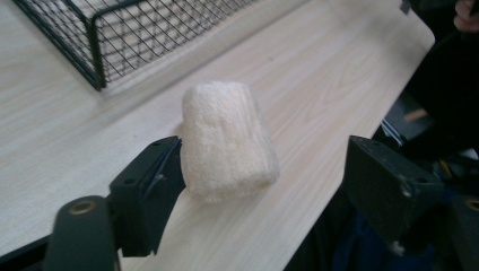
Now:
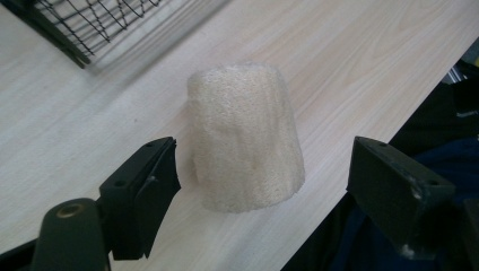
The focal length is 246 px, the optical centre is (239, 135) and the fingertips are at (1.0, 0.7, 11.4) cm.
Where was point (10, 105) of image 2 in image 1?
[31, 117]
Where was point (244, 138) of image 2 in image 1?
[227, 126]
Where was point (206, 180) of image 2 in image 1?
[196, 165]
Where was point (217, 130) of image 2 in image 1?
[206, 124]
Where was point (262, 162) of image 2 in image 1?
[243, 142]
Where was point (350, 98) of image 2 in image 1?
[312, 131]
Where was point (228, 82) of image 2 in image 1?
[215, 90]
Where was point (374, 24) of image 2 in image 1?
[321, 81]
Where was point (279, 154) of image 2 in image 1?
[256, 140]
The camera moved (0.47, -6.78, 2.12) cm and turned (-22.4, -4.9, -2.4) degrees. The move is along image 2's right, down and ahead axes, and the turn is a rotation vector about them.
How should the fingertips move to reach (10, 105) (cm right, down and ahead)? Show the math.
In image 1: (31, 117)
Lens distortion: small
With the camera's turn undone = (31, 117) rotated by (22.4, 4.9, 2.4) degrees = (46, 8)
Disparity in y = 8 − 105 = -97 px
Pixels from centre = 8 − 135 = -127 px
Depth = (focal length × move down − pixels from centre × move ahead) ÷ disparity = (246 × (-6.78) − (-127) × 2.12) ÷ (-97) = (-1667.88 − (-269.24)) ÷ (-97) = -1398.64 ÷ (-97) = 14.4 cm
Right of the camera = (x − centre x) × depth ÷ focal length = (10 − 239) × 14.4 ÷ 246 = -13.4 cm
Down from the camera = (y − centre y) × depth ÷ focal length = (105 − 135) × 14.4 ÷ 246 = -1.8 cm
Offset = (right, down, depth) − fingertips = (-13.4, -1.8, 14.4) − (1.0, 0.7, 11.4) = (-14.4, -2.5, 3.0) cm
Between the fingers? no
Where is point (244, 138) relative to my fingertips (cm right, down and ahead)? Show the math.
In image 1: (227, 126)
Lens distortion: small
With the camera's turn undone = (227, 126) rotated by (22.4, 4.9, 2.4) degrees = (251, 23)
Disparity in y = 23 − 138 = -115 px
Pixels from centre = 23 − 135 = -112 px
Depth = (focal length × move down − pixels from centre × move ahead) ÷ disparity = (246 × (-6.78) − (-112) × 2.12) ÷ (-115) = (-1667.88 − (-237.44)) ÷ (-115) = -1430.44 ÷ (-115) = 12.4 cm
Right of the camera = (x − centre x) × depth ÷ focal length = (244 − 239) × 12.4 ÷ 246 = 0.3 cm
Down from the camera = (y − centre y) × depth ÷ focal length = (138 − 135) × 12.4 ÷ 246 = 0.2 cm
Offset = (right, down, depth) − fingertips = (0.3, 0.2, 12.4) − (1.0, 0.7, 11.4) = (-0.7, -0.5, 1.0) cm
Between the fingers? maybe
